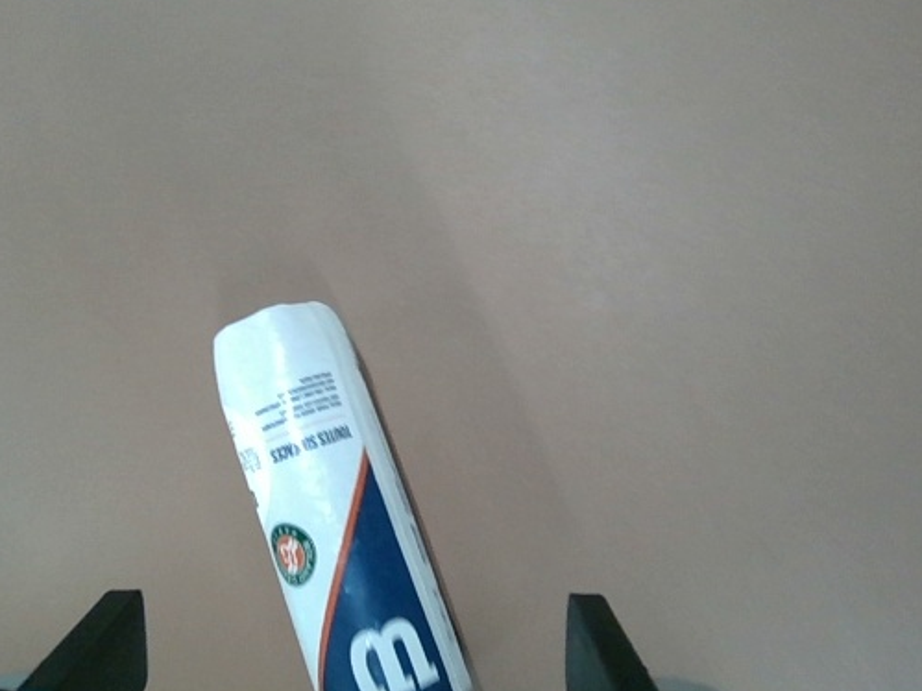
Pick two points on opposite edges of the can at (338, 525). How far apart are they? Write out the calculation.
Real span ~ 6.9 cm
Endpoints: (269, 548), (408, 503)
Span in pixels = sqrt((408 - 269)**2 + (548 - 503)**2) = 146 px
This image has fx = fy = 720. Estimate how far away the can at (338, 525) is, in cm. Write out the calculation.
Distance = focal length * real span / span in pixels = 720 * 6.9 / 146 = 34.0 cm
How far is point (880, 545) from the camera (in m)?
0.326
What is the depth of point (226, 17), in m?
0.438
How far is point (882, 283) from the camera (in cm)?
33.3
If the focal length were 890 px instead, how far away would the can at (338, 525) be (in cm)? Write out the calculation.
Distance = focal length * real span / span in pixels = 890 * 6.9 / 146 = 42.1 cm
